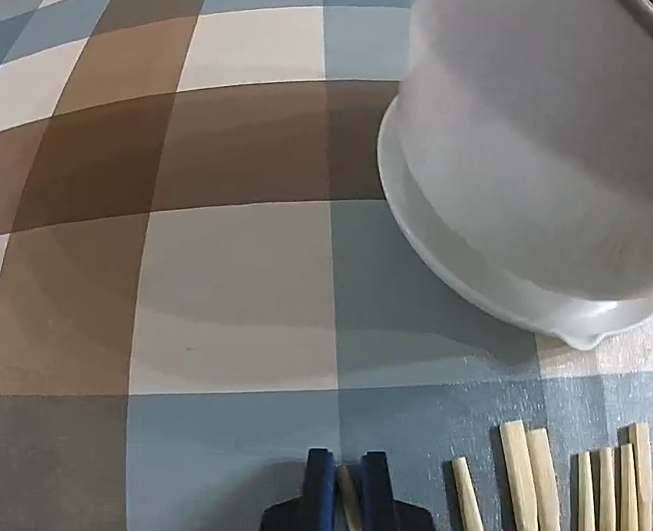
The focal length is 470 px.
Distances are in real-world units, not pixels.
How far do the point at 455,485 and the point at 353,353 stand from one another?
0.053 meters

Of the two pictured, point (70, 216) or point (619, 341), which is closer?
point (619, 341)

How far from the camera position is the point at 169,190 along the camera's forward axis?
18.0 cm

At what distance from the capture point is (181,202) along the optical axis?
0.177 meters

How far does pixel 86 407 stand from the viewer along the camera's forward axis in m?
0.140

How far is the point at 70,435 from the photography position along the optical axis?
0.136 meters

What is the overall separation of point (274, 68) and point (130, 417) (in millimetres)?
166

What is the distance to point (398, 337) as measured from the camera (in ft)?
0.498

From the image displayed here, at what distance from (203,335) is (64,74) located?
187 mm

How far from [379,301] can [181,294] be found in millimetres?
68

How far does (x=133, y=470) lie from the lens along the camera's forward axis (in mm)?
131

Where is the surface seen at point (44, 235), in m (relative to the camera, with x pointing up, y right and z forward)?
(0.017, -0.117, 0.173)

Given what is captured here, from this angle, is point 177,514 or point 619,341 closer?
point 177,514

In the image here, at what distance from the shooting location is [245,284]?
0.161m

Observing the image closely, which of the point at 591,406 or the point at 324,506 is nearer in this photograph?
the point at 324,506

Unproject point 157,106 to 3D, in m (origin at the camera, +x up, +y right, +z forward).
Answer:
(0.077, -0.078, 0.204)

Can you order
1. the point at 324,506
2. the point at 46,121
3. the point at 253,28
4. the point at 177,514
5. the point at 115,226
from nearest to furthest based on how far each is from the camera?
the point at 324,506 < the point at 177,514 < the point at 115,226 < the point at 46,121 < the point at 253,28

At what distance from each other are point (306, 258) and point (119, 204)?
81mm

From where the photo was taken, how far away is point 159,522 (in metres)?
0.123

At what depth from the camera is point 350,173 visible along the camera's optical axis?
0.600 feet

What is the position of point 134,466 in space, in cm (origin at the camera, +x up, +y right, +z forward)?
(-6.1, -6.2, 13.2)

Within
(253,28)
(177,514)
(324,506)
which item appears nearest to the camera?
(324,506)

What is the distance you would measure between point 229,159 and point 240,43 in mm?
84
